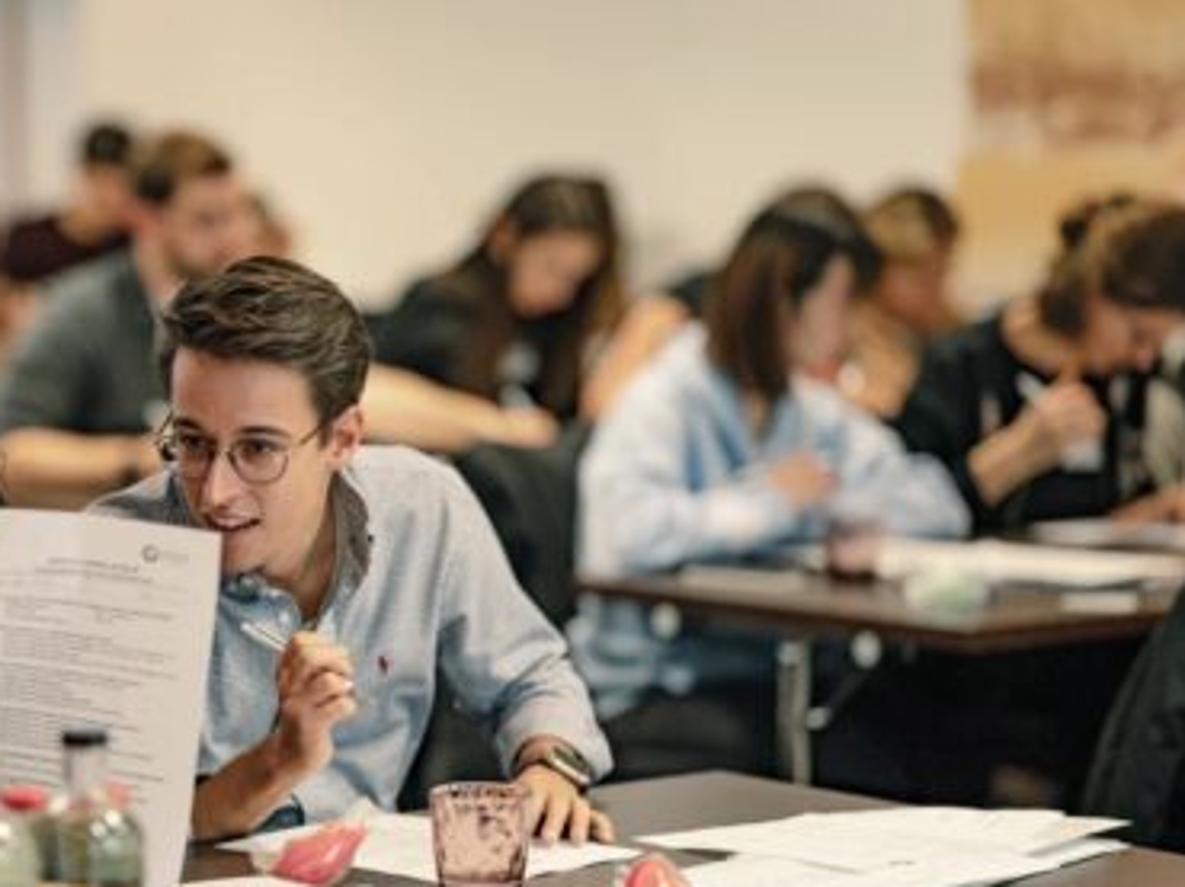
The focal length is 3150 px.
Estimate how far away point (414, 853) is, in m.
2.883
